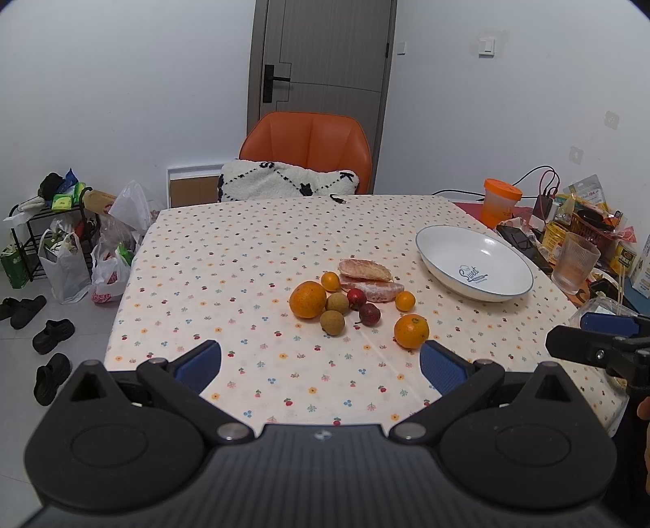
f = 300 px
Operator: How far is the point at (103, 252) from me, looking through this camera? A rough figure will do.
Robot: roughly 1.4 m
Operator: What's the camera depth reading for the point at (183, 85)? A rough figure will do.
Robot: roughly 1.3 m
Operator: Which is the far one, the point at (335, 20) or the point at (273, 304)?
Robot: the point at (335, 20)
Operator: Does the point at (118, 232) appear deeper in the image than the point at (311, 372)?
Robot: yes
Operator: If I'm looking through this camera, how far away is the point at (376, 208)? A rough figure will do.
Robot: roughly 0.7 m
